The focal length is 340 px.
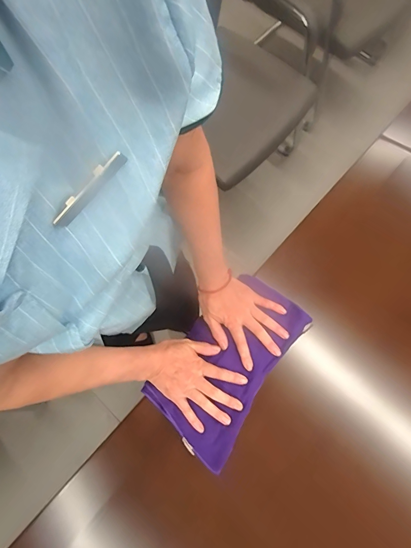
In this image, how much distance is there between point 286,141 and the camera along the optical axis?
1524 mm

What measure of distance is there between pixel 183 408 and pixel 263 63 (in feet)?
3.672

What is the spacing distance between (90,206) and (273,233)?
134.5cm

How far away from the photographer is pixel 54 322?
28.5cm

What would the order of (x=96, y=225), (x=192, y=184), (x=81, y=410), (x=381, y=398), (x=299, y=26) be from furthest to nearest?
(x=381, y=398), (x=81, y=410), (x=299, y=26), (x=192, y=184), (x=96, y=225)

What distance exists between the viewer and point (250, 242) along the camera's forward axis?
1555 millimetres

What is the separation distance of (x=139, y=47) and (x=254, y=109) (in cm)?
108.6

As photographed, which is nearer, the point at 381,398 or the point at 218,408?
the point at 218,408

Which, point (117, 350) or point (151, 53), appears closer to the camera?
point (151, 53)

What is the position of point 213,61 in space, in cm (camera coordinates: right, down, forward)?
(0.8, -19.0, 30.1)

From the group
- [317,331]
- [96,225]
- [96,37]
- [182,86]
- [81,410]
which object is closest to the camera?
[96,37]

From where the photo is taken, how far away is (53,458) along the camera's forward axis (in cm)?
123.4

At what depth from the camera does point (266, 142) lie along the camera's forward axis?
119.4 centimetres

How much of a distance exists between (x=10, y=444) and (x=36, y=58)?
1.457 metres

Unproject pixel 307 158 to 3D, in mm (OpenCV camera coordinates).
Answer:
(459, -523, 1514)

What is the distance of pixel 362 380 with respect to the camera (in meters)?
2.289

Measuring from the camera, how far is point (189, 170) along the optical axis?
430mm

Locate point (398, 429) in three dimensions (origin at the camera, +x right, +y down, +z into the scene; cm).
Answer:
(126.0, 101.1, 219.0)

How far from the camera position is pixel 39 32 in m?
0.162

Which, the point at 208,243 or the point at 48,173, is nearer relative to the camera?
the point at 48,173

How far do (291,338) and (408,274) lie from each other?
1.261 meters

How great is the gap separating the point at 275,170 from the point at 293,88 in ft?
1.420

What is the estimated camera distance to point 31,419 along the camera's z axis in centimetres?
129.6
